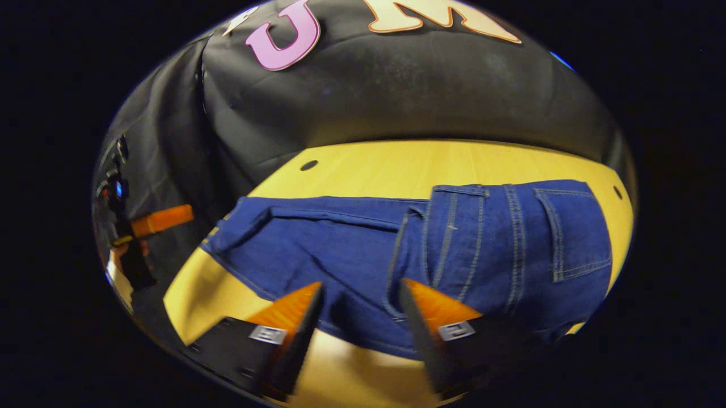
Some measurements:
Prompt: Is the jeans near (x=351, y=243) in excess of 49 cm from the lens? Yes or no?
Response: No.

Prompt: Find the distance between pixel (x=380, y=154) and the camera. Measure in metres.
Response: 0.416 m.

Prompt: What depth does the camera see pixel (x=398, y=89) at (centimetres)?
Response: 32.8 cm.

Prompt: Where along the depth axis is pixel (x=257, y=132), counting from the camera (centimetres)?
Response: 57.2 cm.

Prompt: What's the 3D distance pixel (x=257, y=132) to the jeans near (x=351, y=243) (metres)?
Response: 0.667 m.

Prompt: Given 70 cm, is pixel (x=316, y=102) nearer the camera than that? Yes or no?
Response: Yes.

